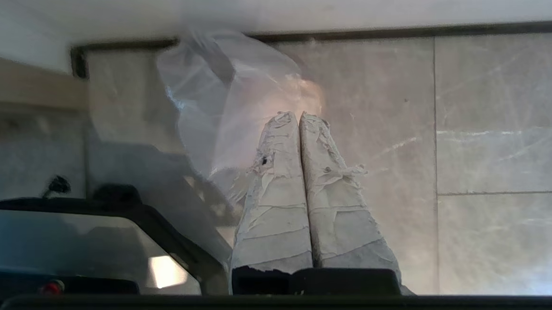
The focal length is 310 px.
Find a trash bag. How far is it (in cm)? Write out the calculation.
Pixel: (234, 82)
Endpoints: (183, 143), (273, 49)
Size in pixels = √((273 − 183)² + (143 − 49)²) = 130 px
Actual size ≈ 22.8 cm
Distance = focal length × actual size ÷ size in pixels = 310 × 22.8 ÷ 130 = 54.4 cm
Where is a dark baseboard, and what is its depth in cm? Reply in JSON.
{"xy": [310, 36], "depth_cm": 70.6}
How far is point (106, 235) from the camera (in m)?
0.472
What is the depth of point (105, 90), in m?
0.731
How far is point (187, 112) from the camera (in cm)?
49.1
